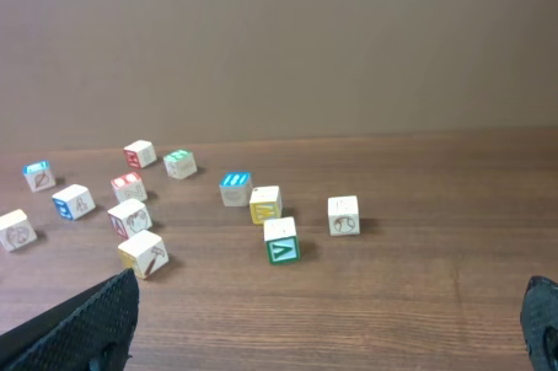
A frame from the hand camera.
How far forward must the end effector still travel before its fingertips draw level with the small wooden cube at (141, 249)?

About 0.223 meters

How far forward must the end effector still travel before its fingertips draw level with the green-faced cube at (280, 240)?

About 0.229 meters

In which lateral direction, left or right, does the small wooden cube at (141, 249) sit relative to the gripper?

Left

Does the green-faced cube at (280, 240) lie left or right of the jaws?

Left

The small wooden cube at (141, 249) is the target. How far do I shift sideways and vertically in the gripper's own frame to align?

Left 0.177 meters and down 0.167 meters

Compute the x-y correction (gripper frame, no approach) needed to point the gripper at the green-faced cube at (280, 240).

Left 0.048 meters and down 0.159 meters

